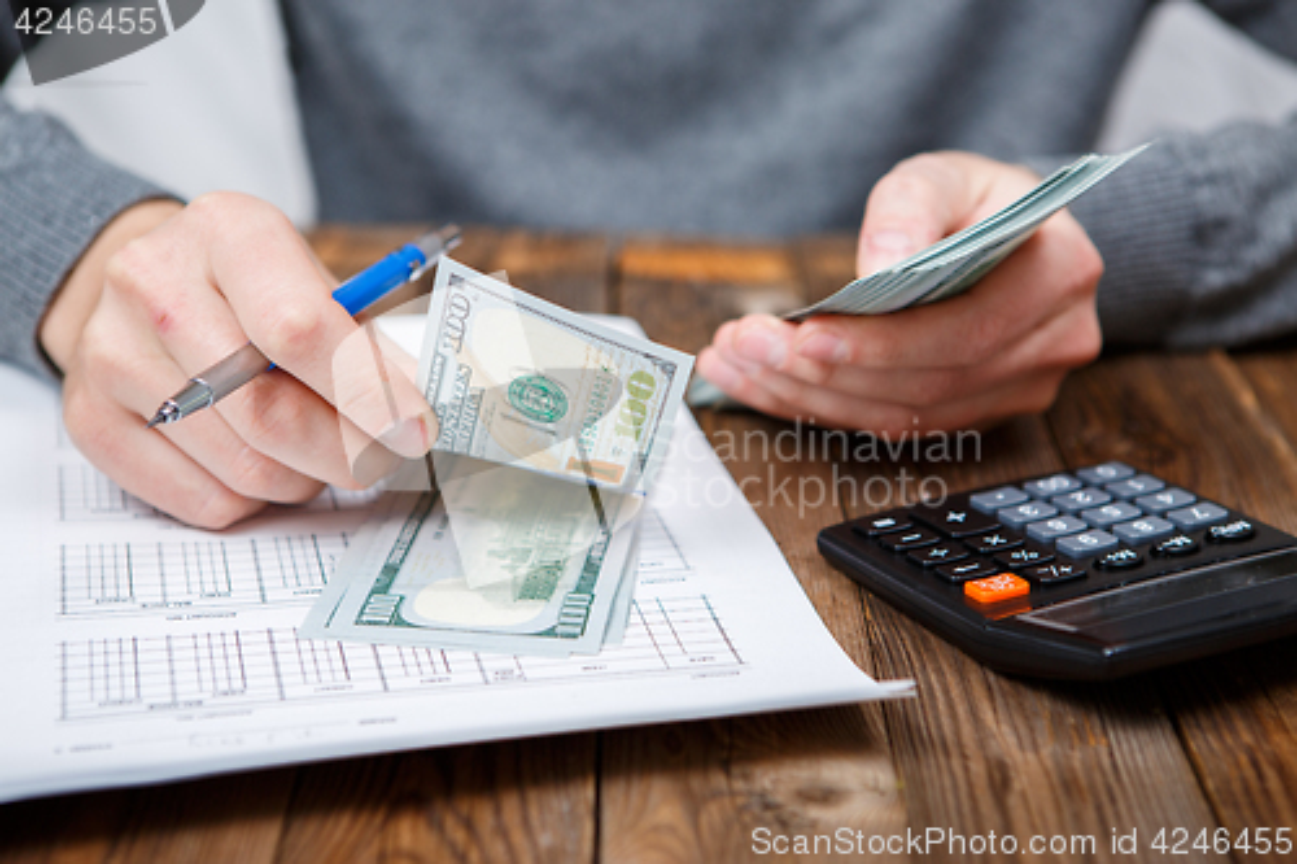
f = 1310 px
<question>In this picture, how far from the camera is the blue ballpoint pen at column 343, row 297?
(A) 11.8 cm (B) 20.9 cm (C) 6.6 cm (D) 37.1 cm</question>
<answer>D</answer>
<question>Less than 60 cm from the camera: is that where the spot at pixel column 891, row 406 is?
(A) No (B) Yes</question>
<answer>B</answer>
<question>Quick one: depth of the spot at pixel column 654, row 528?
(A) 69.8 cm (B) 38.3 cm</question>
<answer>B</answer>
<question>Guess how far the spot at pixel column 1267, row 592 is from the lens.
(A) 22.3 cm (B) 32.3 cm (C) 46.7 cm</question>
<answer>B</answer>
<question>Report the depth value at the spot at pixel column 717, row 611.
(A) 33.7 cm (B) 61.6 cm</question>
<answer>A</answer>
